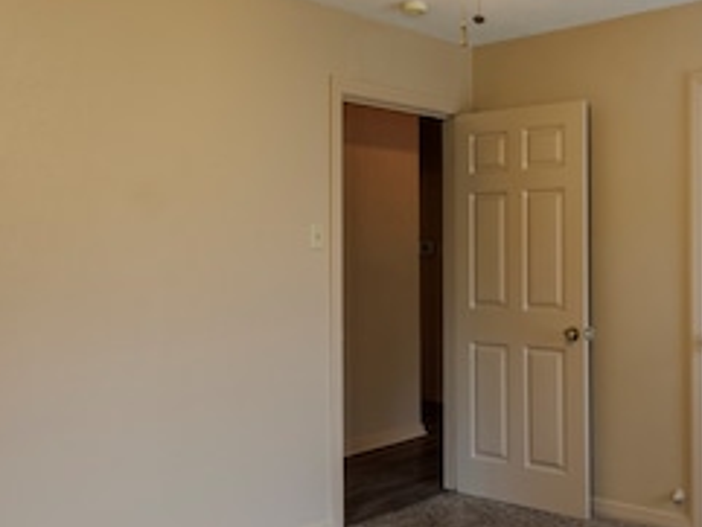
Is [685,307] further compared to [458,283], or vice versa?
[458,283]

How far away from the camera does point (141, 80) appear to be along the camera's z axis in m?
3.39

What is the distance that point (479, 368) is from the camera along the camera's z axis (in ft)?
14.5

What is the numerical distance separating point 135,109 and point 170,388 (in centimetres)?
107

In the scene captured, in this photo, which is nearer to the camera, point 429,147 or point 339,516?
point 339,516

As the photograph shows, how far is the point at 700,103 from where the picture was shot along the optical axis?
350 centimetres

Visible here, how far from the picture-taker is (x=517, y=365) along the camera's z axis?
13.9ft

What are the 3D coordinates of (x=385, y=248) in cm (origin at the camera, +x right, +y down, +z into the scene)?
(28, -10, 580)

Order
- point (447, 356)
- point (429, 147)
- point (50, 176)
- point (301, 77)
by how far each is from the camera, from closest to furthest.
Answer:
1. point (50, 176)
2. point (301, 77)
3. point (447, 356)
4. point (429, 147)

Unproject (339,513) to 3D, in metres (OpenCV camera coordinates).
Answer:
(-0.02, 1.14, 3.97)

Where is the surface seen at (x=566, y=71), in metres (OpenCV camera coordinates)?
(1.09, -0.97, 4.07)

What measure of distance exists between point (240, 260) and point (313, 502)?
1.14 metres

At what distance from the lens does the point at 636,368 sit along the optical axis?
3807 mm

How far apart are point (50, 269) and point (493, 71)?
94.7 inches

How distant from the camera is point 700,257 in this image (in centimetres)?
351

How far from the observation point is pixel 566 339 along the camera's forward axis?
3981mm

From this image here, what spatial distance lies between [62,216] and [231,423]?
106 centimetres

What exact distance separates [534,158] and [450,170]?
58 cm

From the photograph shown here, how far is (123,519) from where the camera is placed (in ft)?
11.0

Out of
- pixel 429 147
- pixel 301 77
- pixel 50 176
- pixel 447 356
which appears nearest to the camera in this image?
pixel 50 176

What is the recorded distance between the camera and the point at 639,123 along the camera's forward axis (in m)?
3.76

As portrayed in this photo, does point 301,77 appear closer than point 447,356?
Yes

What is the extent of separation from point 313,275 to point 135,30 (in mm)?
1239
